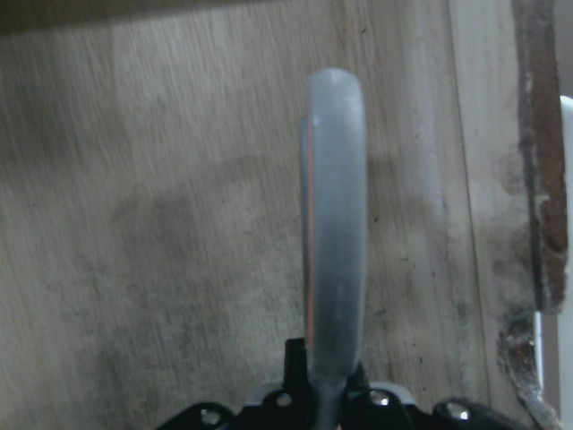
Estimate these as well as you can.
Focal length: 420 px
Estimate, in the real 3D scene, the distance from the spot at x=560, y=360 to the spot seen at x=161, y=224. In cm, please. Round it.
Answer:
17 cm
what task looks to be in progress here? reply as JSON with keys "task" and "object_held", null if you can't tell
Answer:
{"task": null, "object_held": null}
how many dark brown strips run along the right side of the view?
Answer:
Just one
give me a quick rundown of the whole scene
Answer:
Grey gripper fingers on a black mount with screws reach up from the bottom over a worn, pale wooden surface with visible grain and darker stains. A rough dark brown strip runs down the right side, with something white beyond it, and there's a dark band along the top left. The picture is a bit dim and blurry, and no loose object stands out on the wood.
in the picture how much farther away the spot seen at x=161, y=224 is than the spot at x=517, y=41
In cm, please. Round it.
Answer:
6 cm
